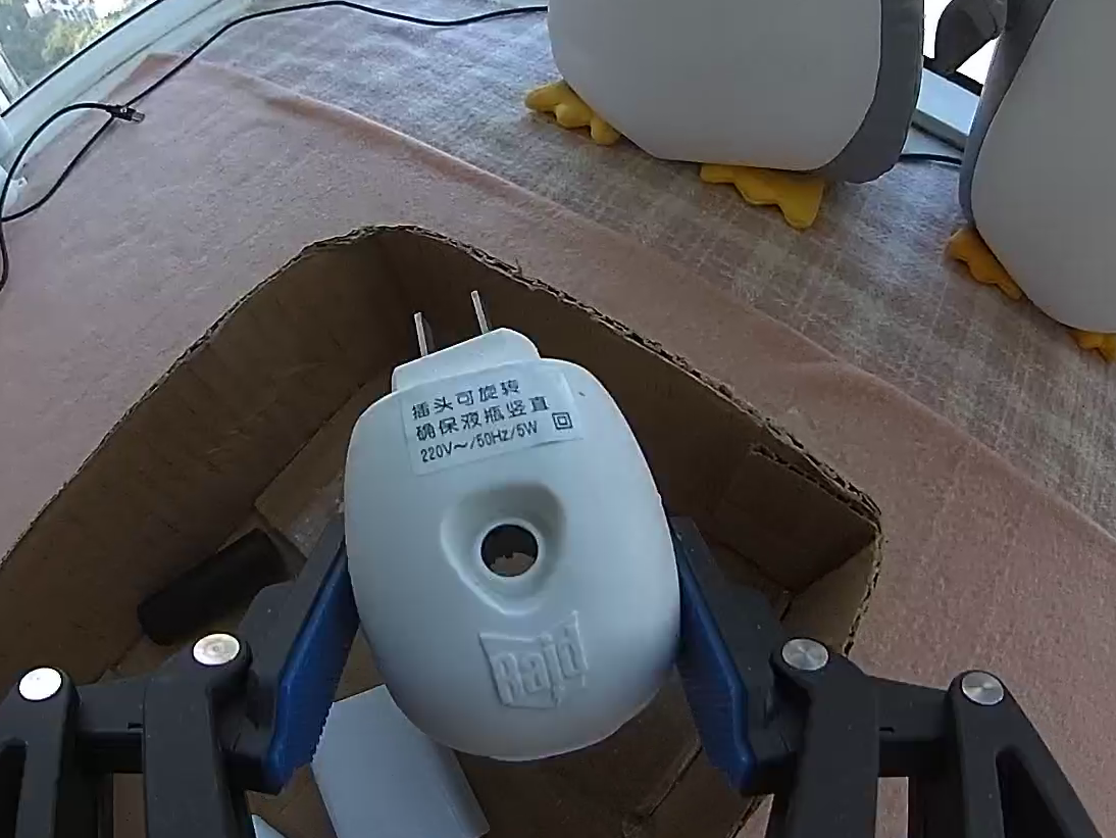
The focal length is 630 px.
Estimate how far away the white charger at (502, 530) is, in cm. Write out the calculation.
True size ≈ 4.7 cm
Edges: (354, 589), (650, 472)
Apparent size = √((650 - 354)² + (589 - 472)²) = 318 px
Depth = focal length · true size / apparent size = 630 · 4.7 / 318 = 9.3 cm
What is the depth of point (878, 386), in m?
0.198
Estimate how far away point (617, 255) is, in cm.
24.3
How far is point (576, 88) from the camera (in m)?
0.276
